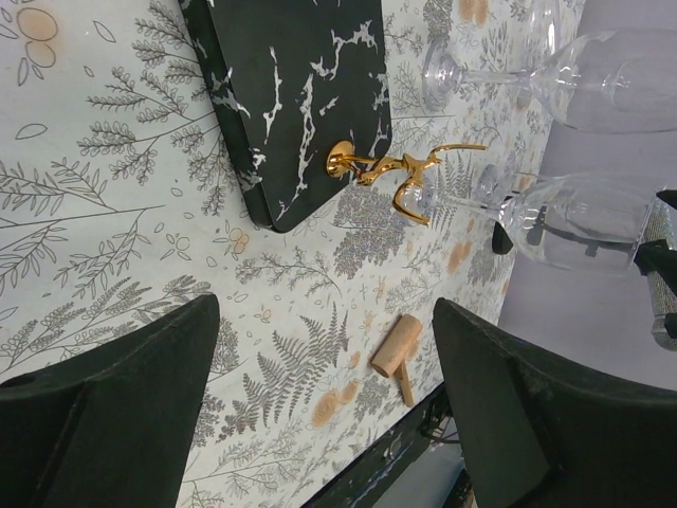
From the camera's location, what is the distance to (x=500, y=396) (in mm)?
93

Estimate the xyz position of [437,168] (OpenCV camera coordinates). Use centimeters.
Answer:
(11.8, -9.8, 45.6)

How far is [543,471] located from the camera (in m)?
0.075

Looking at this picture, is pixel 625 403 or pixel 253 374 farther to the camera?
pixel 253 374

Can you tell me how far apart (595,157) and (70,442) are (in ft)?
3.226

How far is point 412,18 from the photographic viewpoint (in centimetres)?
33.8

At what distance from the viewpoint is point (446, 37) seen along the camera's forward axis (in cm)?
39.1

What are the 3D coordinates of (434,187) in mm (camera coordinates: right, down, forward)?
(106, -72, 424)

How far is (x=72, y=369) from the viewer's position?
0.081 metres

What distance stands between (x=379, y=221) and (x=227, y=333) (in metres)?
0.182

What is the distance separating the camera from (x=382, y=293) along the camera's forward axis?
0.438m

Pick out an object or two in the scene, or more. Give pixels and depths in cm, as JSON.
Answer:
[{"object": "gold ornament", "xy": [392, 166], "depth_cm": 26.1}, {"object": "floral cloth", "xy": [455, 291], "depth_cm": 62.5}]

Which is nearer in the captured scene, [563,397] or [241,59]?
[563,397]

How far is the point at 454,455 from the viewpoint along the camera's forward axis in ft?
3.152

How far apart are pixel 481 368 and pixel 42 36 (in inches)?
7.54

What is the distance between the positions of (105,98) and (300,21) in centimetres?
11.2

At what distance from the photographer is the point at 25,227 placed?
169 mm

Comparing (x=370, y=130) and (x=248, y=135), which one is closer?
(x=248, y=135)
